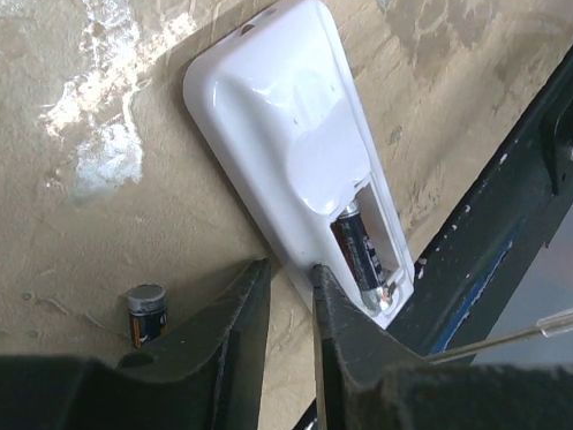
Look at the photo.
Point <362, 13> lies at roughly 151 mm from the camera.
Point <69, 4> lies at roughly 96 mm from the camera.
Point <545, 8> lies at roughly 244 mm from the camera.
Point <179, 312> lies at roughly 137 mm from the camera.
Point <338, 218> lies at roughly 144 mm from the camera.
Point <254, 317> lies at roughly 106 mm from the camera.
